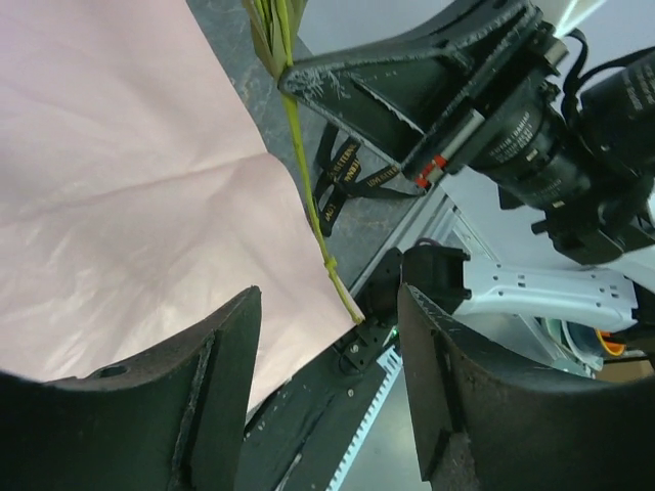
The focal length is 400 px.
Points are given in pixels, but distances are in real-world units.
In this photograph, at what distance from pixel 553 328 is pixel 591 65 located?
516mm

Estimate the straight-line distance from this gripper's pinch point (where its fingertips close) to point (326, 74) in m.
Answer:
0.118

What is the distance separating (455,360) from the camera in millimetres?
83

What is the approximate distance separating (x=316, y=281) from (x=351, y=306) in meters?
0.057

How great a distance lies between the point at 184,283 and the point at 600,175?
1.244 ft

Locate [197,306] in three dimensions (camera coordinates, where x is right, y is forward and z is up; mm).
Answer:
(-144, 423, -63)

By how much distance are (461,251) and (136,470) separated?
1.467ft

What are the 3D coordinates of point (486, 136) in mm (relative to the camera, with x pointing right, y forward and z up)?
(82, 212, 59)

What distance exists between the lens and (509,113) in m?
0.206

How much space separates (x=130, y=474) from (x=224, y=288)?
39.9 centimetres

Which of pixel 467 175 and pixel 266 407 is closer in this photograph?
pixel 266 407

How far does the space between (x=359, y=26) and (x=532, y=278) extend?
477mm

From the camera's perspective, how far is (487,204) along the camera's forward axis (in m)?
0.737

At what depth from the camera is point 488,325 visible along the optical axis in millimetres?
719

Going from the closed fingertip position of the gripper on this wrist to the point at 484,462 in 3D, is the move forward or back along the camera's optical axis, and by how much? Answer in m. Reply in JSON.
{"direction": "back", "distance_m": 0.083}

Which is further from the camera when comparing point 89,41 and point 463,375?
point 89,41

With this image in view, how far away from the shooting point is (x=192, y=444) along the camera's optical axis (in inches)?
3.05

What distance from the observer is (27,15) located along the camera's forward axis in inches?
16.34

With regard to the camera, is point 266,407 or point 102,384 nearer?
point 102,384

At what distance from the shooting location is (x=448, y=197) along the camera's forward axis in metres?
0.774

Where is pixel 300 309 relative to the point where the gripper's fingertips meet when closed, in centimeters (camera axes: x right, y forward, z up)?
(-3.9, 34.4, -5.8)

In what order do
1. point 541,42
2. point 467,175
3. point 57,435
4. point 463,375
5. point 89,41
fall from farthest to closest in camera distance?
point 467,175 → point 89,41 → point 541,42 → point 463,375 → point 57,435

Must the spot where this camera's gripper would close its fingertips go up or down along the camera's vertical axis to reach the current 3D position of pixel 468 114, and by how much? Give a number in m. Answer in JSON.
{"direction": "up", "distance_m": 0.087}

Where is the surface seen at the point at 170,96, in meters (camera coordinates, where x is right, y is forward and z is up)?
(-0.198, 0.484, 0.184)

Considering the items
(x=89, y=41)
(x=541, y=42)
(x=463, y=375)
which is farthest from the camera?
(x=89, y=41)

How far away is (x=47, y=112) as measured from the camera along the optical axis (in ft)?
1.301

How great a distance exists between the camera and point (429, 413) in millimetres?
102
